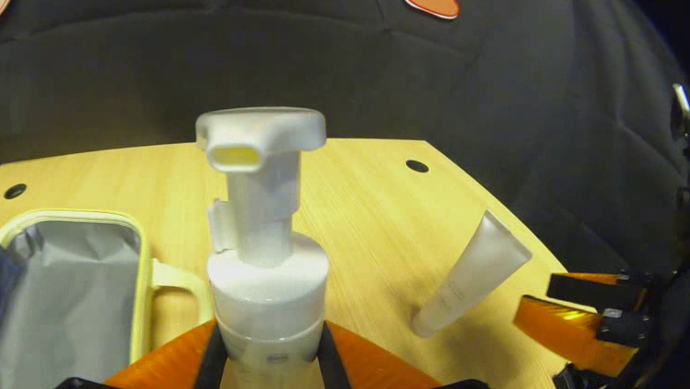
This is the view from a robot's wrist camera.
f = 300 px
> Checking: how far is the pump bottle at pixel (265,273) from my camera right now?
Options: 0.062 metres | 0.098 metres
0.098 metres
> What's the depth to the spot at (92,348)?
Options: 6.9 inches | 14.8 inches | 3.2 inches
6.9 inches
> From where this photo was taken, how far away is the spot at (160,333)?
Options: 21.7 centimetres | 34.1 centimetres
21.7 centimetres
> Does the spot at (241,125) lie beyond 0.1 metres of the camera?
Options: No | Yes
No
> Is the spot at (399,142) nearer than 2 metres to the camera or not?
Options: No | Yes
Yes
